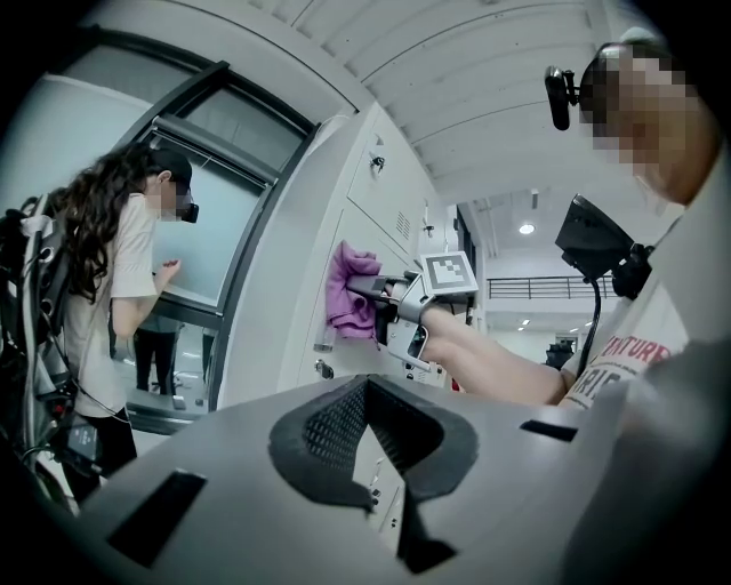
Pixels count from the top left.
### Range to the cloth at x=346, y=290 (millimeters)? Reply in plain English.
Looking through the camera, the cloth at x=346, y=290 is about 280 mm away.

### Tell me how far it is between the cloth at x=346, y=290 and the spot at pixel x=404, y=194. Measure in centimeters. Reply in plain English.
The distance separating the cloth at x=346, y=290 and the spot at pixel x=404, y=194 is roughly 41 cm.

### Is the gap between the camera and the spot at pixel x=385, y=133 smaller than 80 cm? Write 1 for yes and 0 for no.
1

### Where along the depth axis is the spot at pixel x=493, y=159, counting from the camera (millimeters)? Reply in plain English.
From the lens, the spot at pixel x=493, y=159 is about 1235 mm away.

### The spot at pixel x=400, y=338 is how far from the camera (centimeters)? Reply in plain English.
The estimated depth of the spot at pixel x=400, y=338 from the camera is 21 cm.

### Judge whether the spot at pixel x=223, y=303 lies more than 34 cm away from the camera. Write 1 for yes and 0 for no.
1

